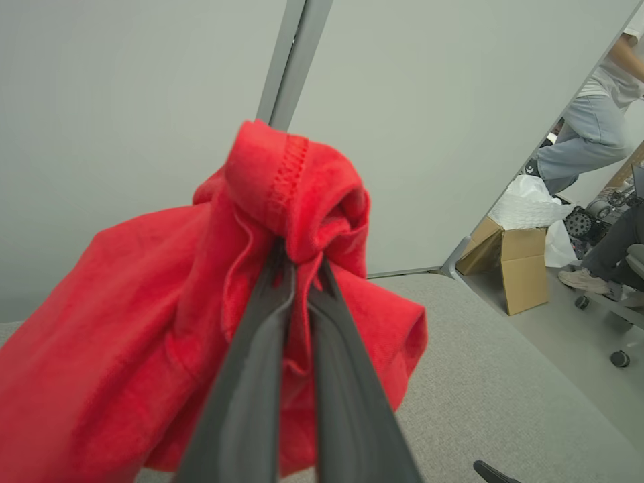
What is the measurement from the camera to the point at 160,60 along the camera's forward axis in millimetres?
355

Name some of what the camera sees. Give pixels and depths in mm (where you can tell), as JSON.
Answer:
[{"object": "cardboard box", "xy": [512, 264], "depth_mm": 1399}, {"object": "standing person", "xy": [616, 108]}, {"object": "garment", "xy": [287, 195]}]

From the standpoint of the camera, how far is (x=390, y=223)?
0.859 meters

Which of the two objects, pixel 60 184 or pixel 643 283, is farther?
pixel 643 283

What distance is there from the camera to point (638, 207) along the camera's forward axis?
1519mm

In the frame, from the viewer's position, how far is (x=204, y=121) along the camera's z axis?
44.0 cm

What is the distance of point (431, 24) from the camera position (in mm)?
529

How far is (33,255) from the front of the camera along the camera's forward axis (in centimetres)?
40.3

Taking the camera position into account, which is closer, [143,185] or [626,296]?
[143,185]

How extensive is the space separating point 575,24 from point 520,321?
1.027 metres

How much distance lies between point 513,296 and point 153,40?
1.488 metres

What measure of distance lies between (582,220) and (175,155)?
251.3 centimetres

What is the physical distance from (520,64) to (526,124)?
22.3 centimetres

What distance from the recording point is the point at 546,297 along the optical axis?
5.012ft

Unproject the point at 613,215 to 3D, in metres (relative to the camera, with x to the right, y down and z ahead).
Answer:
(1.686, -0.155, 2.024)

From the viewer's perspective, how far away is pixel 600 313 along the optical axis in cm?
162.1

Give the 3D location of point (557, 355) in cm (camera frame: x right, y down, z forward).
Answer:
(83.3, 40.5, 124.7)

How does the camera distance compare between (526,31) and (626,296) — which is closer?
(526,31)
